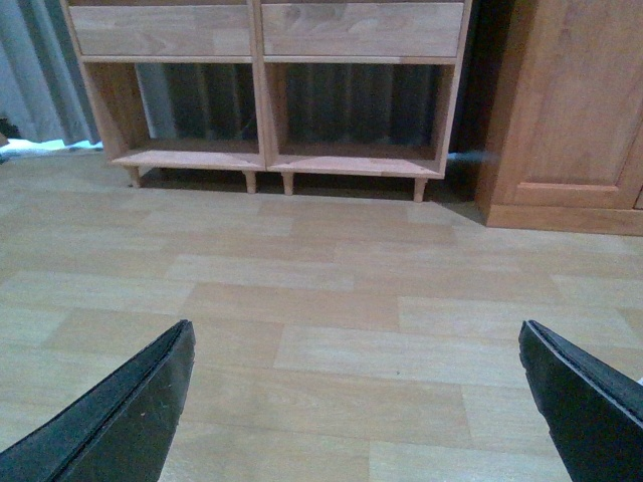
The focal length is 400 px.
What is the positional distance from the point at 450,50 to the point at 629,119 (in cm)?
50.2

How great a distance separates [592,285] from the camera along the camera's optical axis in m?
0.97

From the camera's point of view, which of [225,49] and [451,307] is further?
[225,49]

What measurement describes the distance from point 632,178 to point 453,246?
21.30 inches

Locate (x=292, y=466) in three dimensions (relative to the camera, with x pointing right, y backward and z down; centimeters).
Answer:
(-4.3, -59.9, 33.3)

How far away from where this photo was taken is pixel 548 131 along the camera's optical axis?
107.2cm

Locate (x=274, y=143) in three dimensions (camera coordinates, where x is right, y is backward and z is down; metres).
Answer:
(-0.158, -1.358, -0.350)

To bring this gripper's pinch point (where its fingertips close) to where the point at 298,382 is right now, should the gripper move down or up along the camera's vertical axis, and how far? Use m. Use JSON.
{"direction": "down", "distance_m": 0.227}

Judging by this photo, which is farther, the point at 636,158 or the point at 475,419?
the point at 636,158

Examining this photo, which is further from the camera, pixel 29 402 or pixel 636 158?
pixel 636 158

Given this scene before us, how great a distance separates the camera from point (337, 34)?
1124mm

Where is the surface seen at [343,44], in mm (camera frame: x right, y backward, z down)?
(62, -1136, -575)

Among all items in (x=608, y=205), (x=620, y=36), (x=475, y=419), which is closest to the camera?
(x=475, y=419)

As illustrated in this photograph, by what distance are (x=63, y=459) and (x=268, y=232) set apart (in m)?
1.12

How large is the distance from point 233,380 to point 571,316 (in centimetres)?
73.3

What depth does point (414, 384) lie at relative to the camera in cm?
72.5

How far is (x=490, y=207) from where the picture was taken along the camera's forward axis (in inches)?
47.09

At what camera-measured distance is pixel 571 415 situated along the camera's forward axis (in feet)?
0.27

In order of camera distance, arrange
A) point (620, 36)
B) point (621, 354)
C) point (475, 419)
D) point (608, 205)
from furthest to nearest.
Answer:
point (608, 205) > point (620, 36) > point (621, 354) > point (475, 419)

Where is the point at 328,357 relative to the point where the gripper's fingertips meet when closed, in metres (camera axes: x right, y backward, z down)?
(0.005, -0.682, 0.197)

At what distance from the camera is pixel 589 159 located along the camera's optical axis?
109.9 cm

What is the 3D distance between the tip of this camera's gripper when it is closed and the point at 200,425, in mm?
653

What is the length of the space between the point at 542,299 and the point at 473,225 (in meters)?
0.34

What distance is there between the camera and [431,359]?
77.7 centimetres

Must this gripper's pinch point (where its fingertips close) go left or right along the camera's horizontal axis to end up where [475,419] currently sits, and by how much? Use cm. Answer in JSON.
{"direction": "right", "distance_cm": 24.9}

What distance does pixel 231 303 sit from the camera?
91.7 centimetres

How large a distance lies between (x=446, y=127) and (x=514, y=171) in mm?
252
